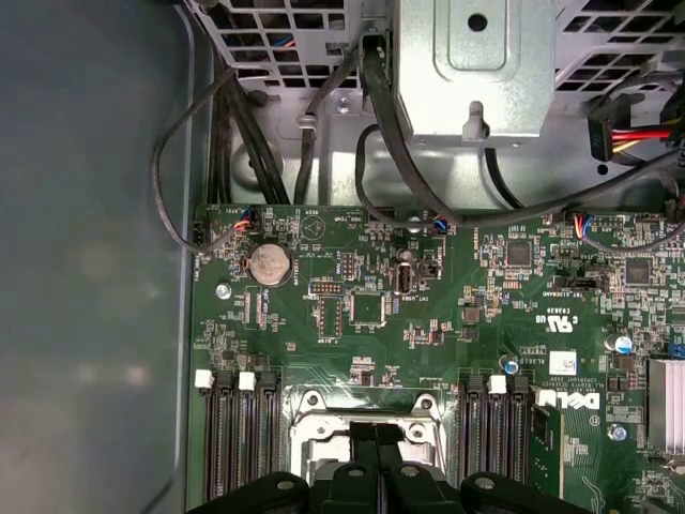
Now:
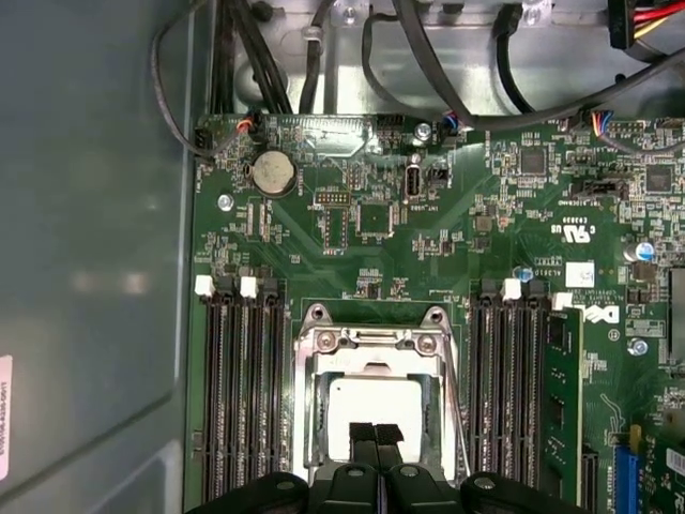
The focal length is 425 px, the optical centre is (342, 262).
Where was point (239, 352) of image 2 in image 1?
[237, 438]
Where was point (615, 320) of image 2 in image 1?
[596, 407]
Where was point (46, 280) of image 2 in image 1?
[57, 428]
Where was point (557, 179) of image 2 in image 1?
[541, 271]
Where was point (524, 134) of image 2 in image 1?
[511, 227]
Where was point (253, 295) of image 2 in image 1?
[250, 387]
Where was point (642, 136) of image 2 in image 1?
[622, 230]
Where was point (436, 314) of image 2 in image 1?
[426, 401]
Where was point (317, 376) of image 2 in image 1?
[312, 462]
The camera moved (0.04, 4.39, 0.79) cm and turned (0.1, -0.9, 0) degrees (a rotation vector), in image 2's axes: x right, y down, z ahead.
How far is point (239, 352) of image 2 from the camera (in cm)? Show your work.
Match in image 1: (237, 438)
Lens distortion: small
Corrected for the turn = (237, 438) rotated by (-0.1, 0.9, 0) degrees = (244, 438)
Disparity in y = 438 - 352 = 86 px
Pixels from centre = 438 - 262 = 176 px
Depth = (focal length * move down - pixels from centre * move ahead) / disparity = (425 * 4.39 - 176 * 0.79) / 86 = (1865.75 - 139.04) / 86 = 1726.71 / 86 = 20.1 cm
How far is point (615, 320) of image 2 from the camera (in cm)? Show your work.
Match in image 1: (596, 407)
Lens distortion: small
Corrected for the turn = (596, 407) rotated by (-0.1, 0.9, 0) degrees = (605, 409)
Disparity in y = 409 - 320 = 89 px
Pixels from centre = 409 - 262 = 147 px
Depth = (focal length * move down - pixels from centre * move ahead) / disparity = (425 * 4.39 - 147 * 0.79) / 89 = (1865.75 - 116.13) / 89 = 1749.62 / 89 = 19.7 cm
